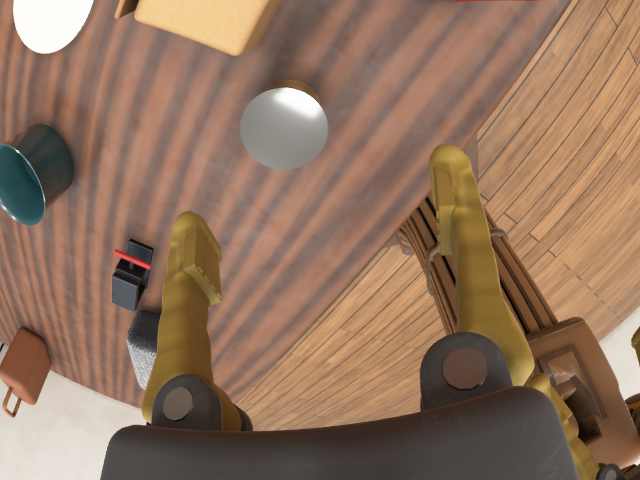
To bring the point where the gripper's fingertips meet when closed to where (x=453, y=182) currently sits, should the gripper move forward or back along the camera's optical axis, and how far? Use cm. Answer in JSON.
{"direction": "back", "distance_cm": 3.5}

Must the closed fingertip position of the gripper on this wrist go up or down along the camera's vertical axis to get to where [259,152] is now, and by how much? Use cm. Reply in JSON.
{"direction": "up", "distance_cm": 7.6}

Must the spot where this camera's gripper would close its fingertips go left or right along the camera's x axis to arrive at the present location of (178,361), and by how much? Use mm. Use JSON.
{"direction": "left", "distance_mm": 37}

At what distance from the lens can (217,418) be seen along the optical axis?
61 millimetres

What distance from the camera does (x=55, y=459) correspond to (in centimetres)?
208.5

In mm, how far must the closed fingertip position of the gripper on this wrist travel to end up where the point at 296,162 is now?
202

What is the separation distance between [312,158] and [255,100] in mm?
86

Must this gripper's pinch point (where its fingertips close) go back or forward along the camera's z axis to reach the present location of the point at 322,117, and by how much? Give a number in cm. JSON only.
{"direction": "forward", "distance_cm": 15.8}

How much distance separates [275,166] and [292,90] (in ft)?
0.280

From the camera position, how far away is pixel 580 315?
7.113 feet

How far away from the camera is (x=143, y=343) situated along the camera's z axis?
1.785ft

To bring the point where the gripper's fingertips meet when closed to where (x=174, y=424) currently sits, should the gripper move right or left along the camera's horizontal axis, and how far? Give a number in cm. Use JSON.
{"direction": "left", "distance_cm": 3.2}

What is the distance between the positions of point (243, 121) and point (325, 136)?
0.279ft

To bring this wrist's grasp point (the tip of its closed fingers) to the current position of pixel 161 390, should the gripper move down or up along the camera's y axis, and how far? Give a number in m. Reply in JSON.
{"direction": "down", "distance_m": 0.055}

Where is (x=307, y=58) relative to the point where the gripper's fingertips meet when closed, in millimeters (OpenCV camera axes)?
(-13, -198, 190)

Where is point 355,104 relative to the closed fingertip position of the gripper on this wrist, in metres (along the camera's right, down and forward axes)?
(0.046, -0.154, 0.229)

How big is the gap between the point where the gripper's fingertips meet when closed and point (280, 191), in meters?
0.316

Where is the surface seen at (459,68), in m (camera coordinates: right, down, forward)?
(0.178, -0.219, 0.328)

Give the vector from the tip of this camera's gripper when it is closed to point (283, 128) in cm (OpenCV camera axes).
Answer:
(-3.5, -9.6, 16.4)

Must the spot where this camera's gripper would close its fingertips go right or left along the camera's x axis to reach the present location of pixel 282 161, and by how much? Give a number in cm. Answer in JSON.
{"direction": "left", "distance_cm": 3.8}
